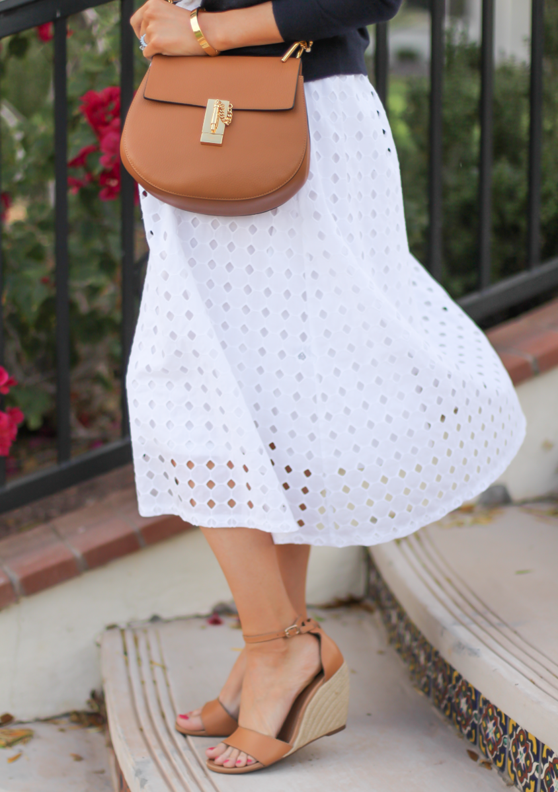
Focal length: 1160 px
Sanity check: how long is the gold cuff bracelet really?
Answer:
It's about 6 centimeters long.
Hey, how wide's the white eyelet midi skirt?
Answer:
About 47 centimeters, judging by the image.
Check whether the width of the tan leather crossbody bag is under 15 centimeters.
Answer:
No.
